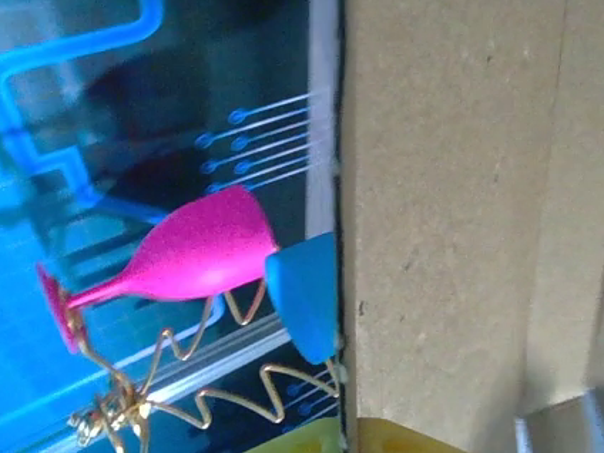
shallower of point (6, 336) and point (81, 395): point (6, 336)
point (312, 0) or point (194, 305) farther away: point (194, 305)
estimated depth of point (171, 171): 60.5 centimetres
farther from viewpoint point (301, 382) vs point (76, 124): point (301, 382)
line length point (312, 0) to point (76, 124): 24.5 centimetres
